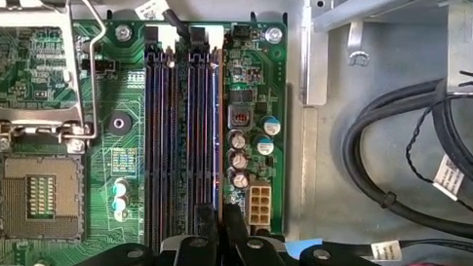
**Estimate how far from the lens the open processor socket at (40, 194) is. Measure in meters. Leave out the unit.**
0.188

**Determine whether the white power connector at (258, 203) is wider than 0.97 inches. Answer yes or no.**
no

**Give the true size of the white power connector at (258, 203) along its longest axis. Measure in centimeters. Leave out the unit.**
2.0

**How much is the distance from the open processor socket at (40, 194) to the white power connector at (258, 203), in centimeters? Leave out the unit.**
10.5

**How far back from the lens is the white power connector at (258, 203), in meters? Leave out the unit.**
0.177

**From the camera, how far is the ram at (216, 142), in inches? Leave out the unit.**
6.9

